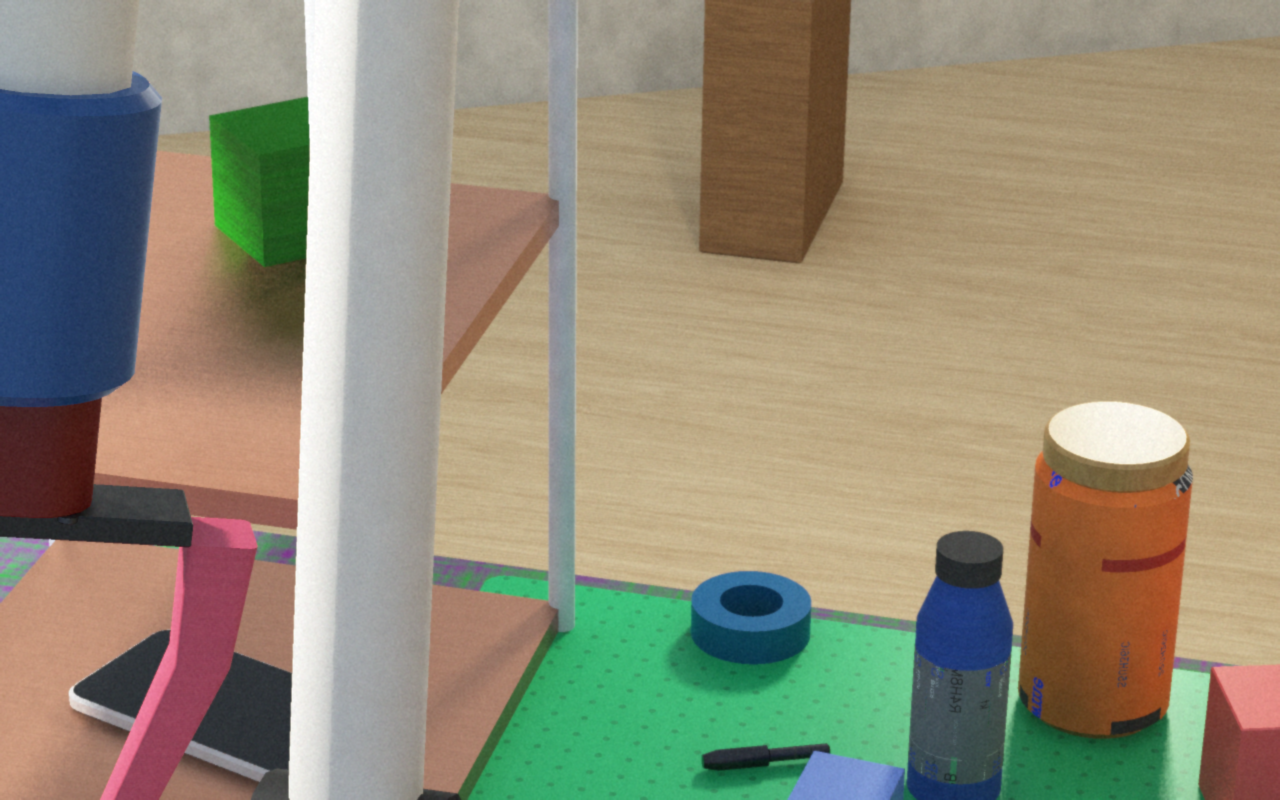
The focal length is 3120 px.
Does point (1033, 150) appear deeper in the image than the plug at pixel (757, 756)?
Yes.

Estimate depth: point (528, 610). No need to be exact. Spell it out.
One hundred fifty-seven centimetres.

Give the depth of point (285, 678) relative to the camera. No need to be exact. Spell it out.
One hundred forty-nine centimetres.

